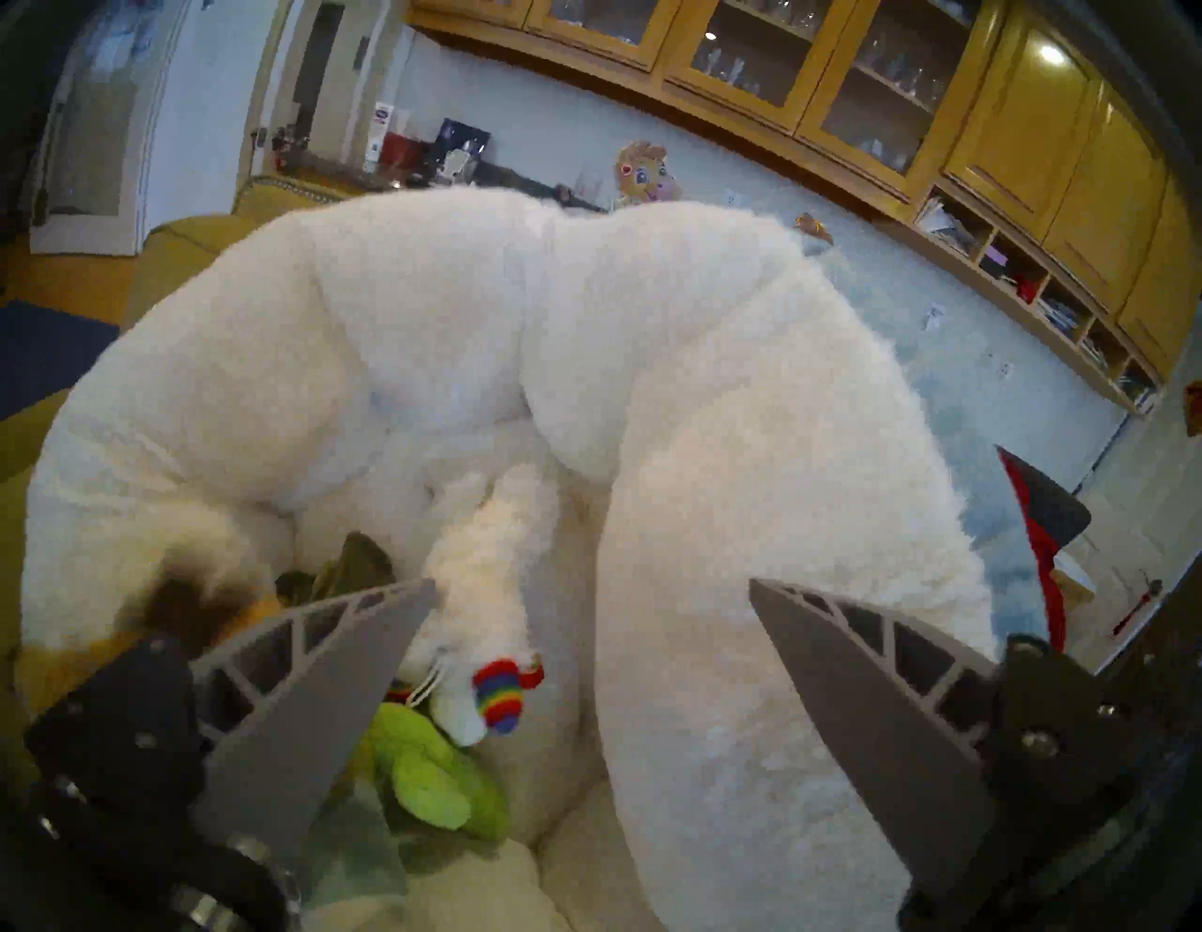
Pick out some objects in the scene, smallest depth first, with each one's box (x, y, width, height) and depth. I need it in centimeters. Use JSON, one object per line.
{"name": "white fluffy pet bed", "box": [23, 190, 971, 742], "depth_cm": 16.2}
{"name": "green plush toy", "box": [356, 702, 152, 140], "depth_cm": 19.2}
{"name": "white plush toy", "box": [398, 464, 161, 282], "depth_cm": 22.2}
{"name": "wooden wall cabinet", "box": [796, 0, 208, 201], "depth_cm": 102.4}
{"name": "wooden wall cabinet", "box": [665, 0, 190, 133], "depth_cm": 111.1}
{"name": "wooden wall cabinet", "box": [526, 0, 155, 70], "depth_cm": 112.3}
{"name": "calico plush toy", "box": [614, 140, 67, 69], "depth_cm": 155.4}

